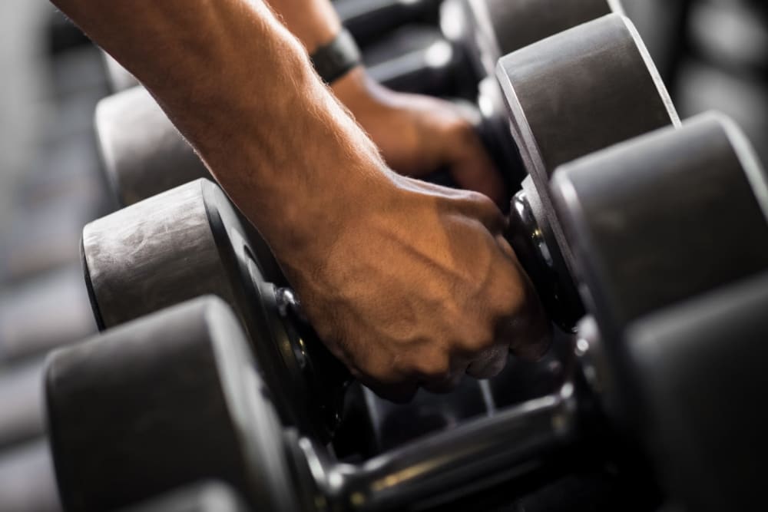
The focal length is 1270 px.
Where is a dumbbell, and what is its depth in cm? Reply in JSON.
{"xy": [262, 305], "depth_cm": 63.0}
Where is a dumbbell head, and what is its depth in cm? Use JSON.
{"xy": [568, 127], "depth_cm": 59.7}
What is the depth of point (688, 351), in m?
0.48
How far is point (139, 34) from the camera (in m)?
0.58
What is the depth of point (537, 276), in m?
0.66
